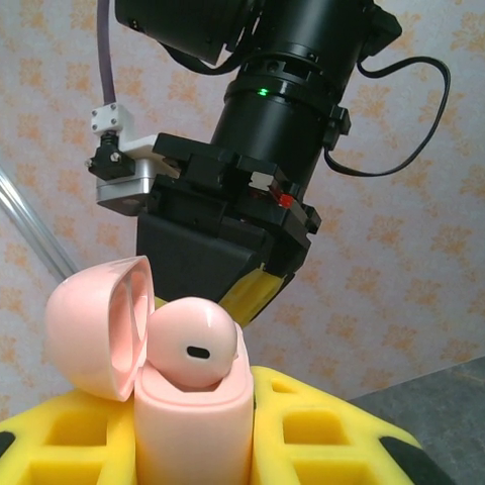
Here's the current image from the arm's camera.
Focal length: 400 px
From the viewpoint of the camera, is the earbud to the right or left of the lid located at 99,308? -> Right
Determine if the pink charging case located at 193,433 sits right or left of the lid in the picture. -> Right
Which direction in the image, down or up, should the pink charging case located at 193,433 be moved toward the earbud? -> Up
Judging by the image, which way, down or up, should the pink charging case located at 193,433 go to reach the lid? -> Up
